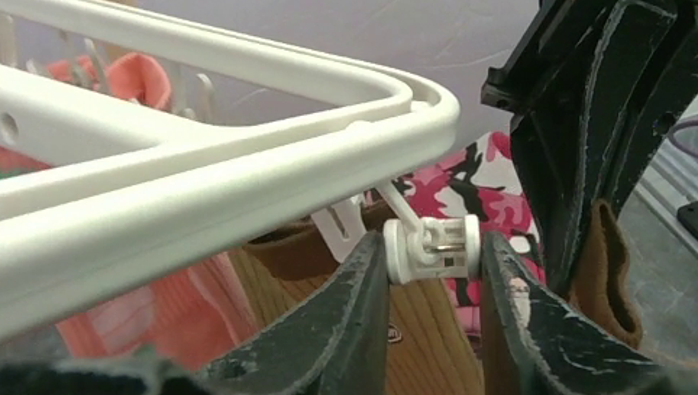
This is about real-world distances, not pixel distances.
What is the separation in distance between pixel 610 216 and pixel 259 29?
0.49 metres

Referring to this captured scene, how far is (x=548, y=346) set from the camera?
0.08 metres

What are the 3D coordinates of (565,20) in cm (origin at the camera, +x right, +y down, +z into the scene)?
(8.3, -6.8, 22.8)

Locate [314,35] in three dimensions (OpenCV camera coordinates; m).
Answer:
(-0.034, -0.171, 0.664)

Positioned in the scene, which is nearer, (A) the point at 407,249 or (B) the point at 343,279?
(B) the point at 343,279

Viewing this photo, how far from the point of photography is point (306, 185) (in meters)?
0.13

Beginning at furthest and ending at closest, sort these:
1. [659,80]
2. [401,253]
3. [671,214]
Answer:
[671,214] → [659,80] → [401,253]

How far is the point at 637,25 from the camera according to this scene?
0.677 ft

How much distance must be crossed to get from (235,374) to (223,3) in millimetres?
603

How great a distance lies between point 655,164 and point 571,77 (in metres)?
0.54

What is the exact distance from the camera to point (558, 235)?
25.3cm

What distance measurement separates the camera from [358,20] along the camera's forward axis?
0.66m

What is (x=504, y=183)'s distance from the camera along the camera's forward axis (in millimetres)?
686

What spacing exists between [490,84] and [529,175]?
0.05 metres

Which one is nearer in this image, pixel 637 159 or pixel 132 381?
pixel 132 381

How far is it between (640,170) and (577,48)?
5.5cm

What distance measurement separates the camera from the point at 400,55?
695 millimetres

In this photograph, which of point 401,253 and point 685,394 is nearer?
point 685,394

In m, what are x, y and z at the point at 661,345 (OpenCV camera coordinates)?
(0.275, 0.131, 0.526)

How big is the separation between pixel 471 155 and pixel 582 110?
0.52 metres

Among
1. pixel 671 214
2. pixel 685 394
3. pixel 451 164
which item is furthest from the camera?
pixel 451 164

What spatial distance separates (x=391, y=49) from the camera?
0.69 meters

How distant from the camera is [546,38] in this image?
24.1 centimetres
